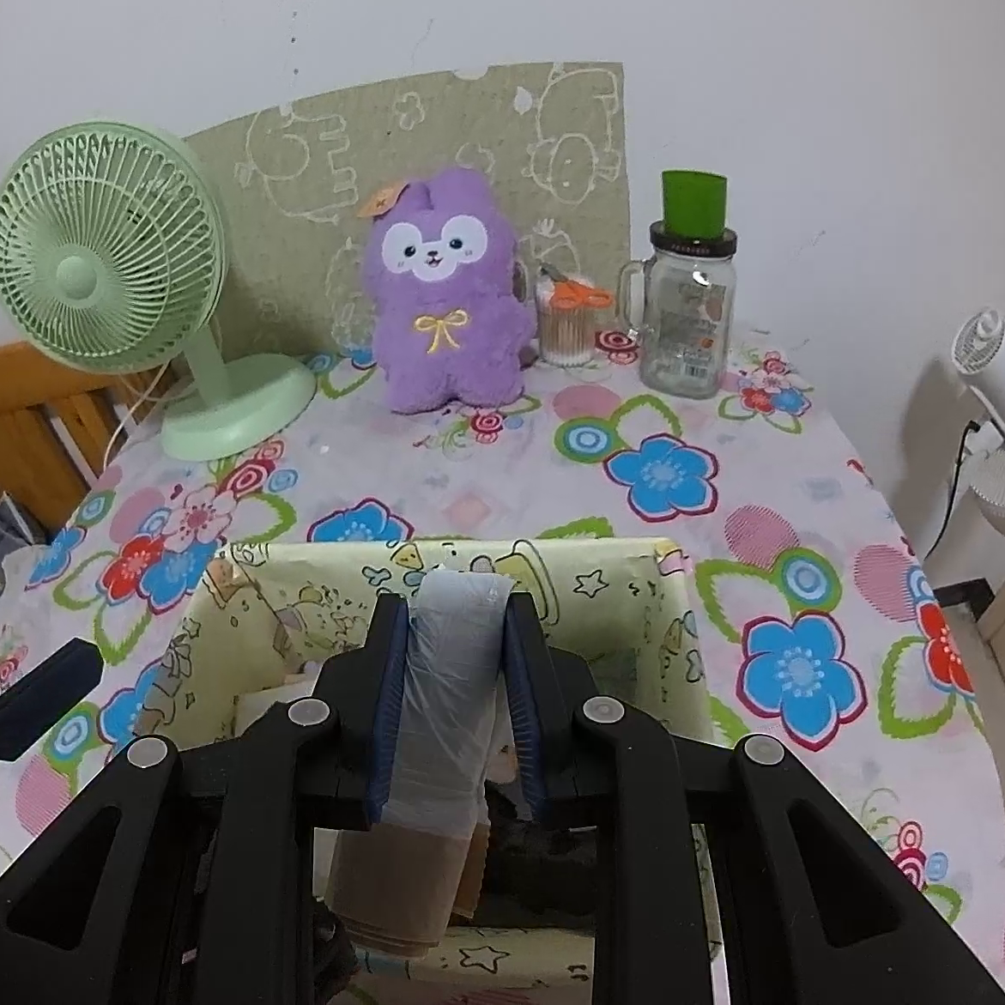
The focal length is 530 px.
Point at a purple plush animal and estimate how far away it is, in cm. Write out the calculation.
Location: (454, 329)
Edge pixels: (377, 311), (512, 278)
Size in the image = √((512 − 377)² + (311 − 278)²) = 139 px
Real size ≈ 11.7 cm
Distance = focal length × real size ÷ size in the image = 530 × 11.7 ÷ 139 = 44.6 cm
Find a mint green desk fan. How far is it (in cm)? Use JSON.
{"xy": [105, 227], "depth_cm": 27.5}
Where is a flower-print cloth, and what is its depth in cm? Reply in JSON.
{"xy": [826, 642], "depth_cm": 23.0}
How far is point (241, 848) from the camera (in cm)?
4.9
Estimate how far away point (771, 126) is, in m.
0.361
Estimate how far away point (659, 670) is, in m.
0.167
